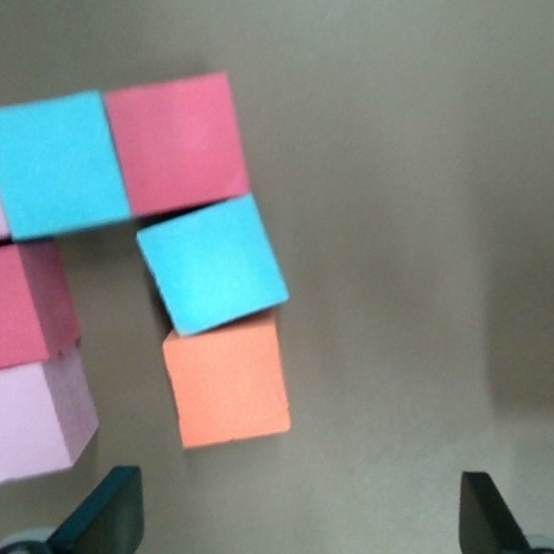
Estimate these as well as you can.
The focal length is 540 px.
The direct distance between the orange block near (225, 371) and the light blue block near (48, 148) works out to 138 mm.
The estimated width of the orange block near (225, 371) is 56 mm.
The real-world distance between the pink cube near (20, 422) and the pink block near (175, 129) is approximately 168 mm.
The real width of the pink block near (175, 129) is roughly 58 mm.
